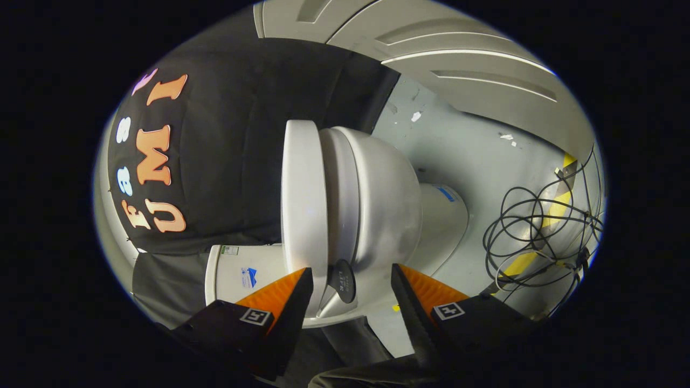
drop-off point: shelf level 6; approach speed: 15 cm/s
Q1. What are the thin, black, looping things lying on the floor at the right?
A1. Tangled black cables

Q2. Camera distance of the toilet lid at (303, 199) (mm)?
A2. Depth: 140mm.

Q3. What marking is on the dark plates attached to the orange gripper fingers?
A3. Each has a small black-and-white square marker on it.

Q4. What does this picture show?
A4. A fisheye view shows a white toilet turned on its side in the frame, with a two-fingered gripper in front, black fabric with letters on the left and tangled black cables on the right.

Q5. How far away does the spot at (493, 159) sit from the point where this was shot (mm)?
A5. 311mm, roughly.

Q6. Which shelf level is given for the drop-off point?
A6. The drop-off point is shelf level 6.

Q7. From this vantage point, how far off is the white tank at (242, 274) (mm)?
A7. I'd say 458mm.

